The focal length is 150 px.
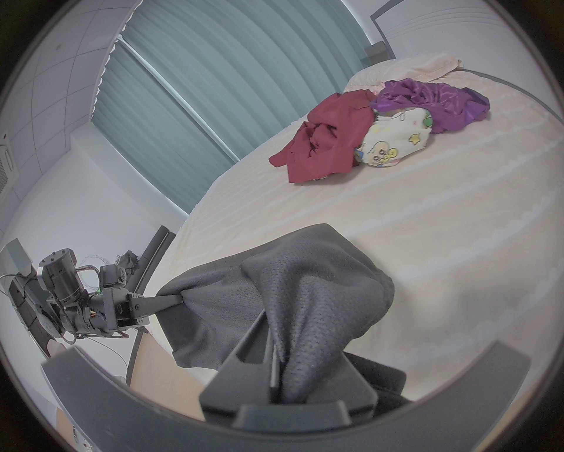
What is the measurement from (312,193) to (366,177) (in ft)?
0.353

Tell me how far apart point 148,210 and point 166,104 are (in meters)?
1.642

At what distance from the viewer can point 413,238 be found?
0.136 metres

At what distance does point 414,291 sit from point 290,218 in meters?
0.233

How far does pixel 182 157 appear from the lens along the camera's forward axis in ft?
5.584

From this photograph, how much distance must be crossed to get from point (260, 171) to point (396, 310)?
2.186ft

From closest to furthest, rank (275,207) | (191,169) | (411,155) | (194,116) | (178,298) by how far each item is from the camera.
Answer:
(178,298)
(411,155)
(275,207)
(194,116)
(191,169)

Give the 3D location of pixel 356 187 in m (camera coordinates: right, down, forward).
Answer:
(0.125, -0.065, 0.237)

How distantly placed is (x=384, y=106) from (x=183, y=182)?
2.505m

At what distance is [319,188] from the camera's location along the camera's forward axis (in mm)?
299

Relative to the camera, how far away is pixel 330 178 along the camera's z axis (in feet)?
0.967

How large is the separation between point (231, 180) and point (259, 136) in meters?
0.842

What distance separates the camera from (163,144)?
155.4cm

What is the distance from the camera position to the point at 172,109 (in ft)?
4.015

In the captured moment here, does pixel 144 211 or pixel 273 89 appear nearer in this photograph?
pixel 273 89

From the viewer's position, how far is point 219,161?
5.672 ft

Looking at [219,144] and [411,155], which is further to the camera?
[219,144]

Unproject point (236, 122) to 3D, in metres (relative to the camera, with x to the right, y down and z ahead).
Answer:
(-0.476, -1.080, 1.365)

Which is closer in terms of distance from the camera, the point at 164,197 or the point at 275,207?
the point at 275,207

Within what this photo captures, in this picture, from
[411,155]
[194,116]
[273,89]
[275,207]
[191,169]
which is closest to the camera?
[411,155]

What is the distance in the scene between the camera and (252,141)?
1.519 meters

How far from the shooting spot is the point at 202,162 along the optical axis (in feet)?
5.754

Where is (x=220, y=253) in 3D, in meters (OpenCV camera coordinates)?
(-0.167, 0.074, 0.392)
